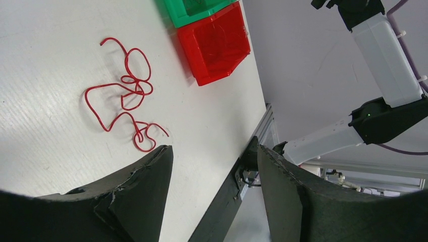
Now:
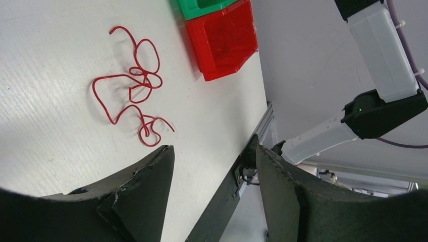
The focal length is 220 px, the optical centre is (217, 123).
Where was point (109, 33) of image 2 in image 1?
[100, 44]
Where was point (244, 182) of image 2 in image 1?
[245, 185]
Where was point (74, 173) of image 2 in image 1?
[70, 180]
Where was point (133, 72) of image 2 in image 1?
[125, 80]
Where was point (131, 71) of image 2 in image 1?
[123, 79]
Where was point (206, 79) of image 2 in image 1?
[199, 84]
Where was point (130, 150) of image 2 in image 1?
[126, 156]
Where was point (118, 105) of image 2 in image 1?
[112, 112]
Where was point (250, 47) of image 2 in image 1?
[242, 50]
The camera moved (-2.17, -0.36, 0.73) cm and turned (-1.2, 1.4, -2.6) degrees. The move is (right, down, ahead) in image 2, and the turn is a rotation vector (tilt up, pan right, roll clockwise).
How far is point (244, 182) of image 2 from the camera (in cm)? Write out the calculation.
In image 1: (245, 185)
Lens distortion: small
Corrected for the turn = (245, 185) rotated by (1.2, -1.4, 2.6) degrees = (237, 181)
Parallax in x = 237 − 244 = -7 px, too small to triangulate
Depth ≈ 70.4 cm
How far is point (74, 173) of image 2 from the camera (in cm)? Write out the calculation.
In image 1: (70, 180)
Lens distortion: small
Corrected for the turn = (70, 180) rotated by (1.2, -1.4, 2.6) degrees = (60, 169)
Parallax in x = 60 − 74 = -14 px
Pixels from centre = 60 − 217 = -157 px
Depth = (focal length × move right − pixels from centre × move ahead) ÷ parallax = (220 × (-2.17) − (-157) × 0.73) ÷ (-14) = (-477.4 − (-114.61)) ÷ (-14) = -362.79 ÷ (-14) = 25.9 cm
